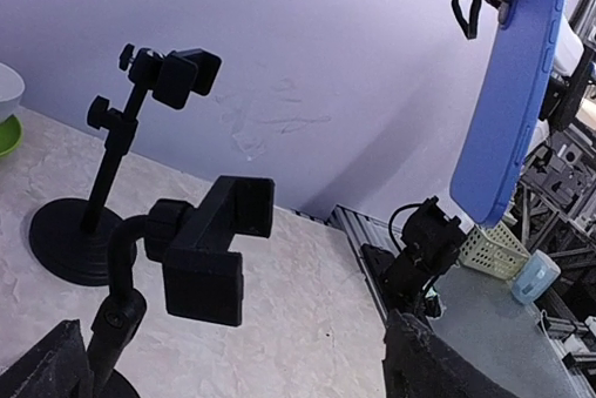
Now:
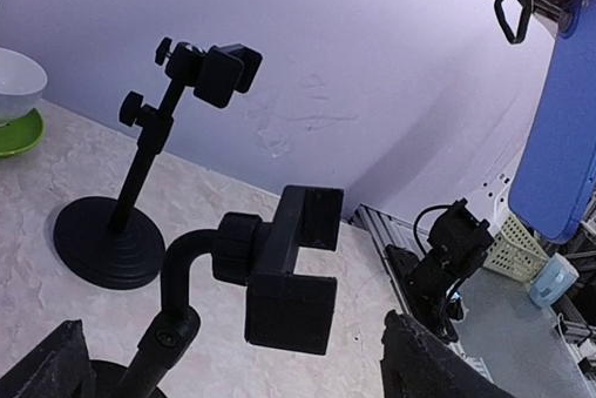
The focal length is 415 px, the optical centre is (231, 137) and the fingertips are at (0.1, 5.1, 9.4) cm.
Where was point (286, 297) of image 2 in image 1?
[195, 269]
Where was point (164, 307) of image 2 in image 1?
[112, 289]
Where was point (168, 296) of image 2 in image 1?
[114, 278]
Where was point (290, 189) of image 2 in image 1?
[222, 179]
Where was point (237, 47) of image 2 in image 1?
[196, 51]
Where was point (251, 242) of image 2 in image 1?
[177, 224]
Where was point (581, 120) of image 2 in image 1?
[512, 106]
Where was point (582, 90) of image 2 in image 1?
[517, 78]
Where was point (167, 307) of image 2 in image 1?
[113, 289]
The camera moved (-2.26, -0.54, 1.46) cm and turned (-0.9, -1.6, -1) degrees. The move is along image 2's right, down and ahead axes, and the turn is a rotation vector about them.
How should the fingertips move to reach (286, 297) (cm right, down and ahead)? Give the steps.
Same point in image 1: (195, 269)
Lens distortion: too large to triangulate
Depth by eye ≈ 10.5 cm
Right of the camera ≈ 1.5 cm
Down from the camera ≈ 4.3 cm
Offset = (right, down, depth) - fingertips = (1.5, 4.3, 10.5) - (0.1, 5.1, 9.4) = (1.4, -0.8, 1.1) cm
Between the fingers? maybe
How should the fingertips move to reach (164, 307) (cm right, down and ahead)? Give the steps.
Same point in image 1: (112, 289)
Lens distortion: too large to triangulate
Depth by eye ≈ 16.2 cm
Right of the camera ≈ -2.8 cm
Down from the camera ≈ 7.1 cm
Offset = (right, down, depth) - fingertips = (-2.8, 7.1, 16.2) - (0.1, 5.1, 9.4) = (-2.9, 2.0, 6.8) cm
Between the fingers? no
